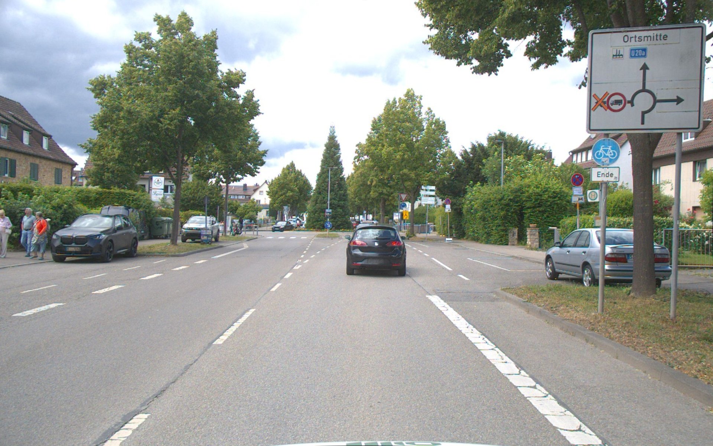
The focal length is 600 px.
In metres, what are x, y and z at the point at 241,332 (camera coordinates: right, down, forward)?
(-1.68, 1.49, 8.33)

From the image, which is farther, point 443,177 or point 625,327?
point 443,177

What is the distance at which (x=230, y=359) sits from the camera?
22.1 ft

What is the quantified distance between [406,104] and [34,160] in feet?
107

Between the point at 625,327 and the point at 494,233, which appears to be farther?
the point at 494,233

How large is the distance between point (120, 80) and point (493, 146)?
23.6m

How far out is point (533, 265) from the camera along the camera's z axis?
21425mm

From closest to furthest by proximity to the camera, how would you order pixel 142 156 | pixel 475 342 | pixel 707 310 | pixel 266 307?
pixel 475 342 < pixel 707 310 < pixel 266 307 < pixel 142 156

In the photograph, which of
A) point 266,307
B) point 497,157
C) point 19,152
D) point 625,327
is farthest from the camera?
point 19,152

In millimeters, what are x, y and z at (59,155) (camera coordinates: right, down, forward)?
(-29362, -5886, 58215)

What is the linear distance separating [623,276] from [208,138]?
22356mm

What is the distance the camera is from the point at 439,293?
42.8 feet

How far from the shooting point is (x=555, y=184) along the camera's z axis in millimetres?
36178

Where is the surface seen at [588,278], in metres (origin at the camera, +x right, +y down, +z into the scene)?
(5.30, 1.31, 14.04)

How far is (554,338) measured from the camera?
26.2ft

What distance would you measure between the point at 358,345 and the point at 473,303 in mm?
4564

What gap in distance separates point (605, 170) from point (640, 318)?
47.6 m

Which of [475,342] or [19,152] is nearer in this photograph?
[475,342]

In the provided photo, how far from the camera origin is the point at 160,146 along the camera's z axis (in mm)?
28758

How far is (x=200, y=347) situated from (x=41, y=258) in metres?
17.6

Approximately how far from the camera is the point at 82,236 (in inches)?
818

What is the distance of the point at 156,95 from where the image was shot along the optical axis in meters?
28.1

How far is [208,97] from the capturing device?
93.4ft
